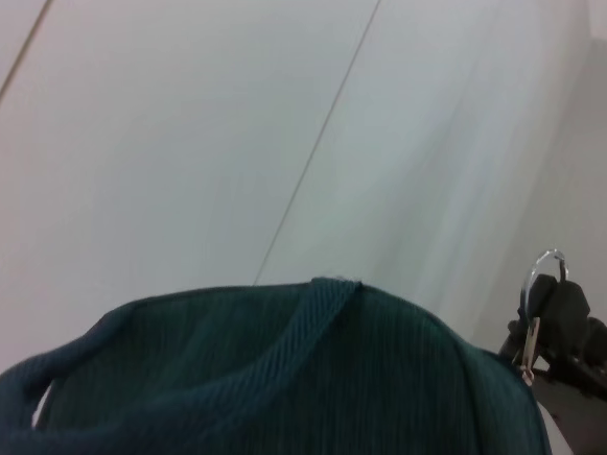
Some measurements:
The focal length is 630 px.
**Question:** Estimate the camera's range to the point at (383, 284).
[a] 65.5 centimetres
[b] 102.7 centimetres
**Answer:** b

**Question:** Estimate the camera's range to the point at (572, 246).
[a] 157.2 centimetres
[b] 688.8 centimetres
[c] 329.0 centimetres
**Answer:** a

**Question:** Estimate the camera's range to the point at (103, 158).
[a] 155.9 centimetres
[b] 28.5 centimetres
[c] 88.4 centimetres
[d] 50.2 centimetres
**Answer:** d

**Question:** Estimate the camera's range to the point at (544, 12).
[a] 81.3 centimetres
[b] 124.9 centimetres
**Answer:** b

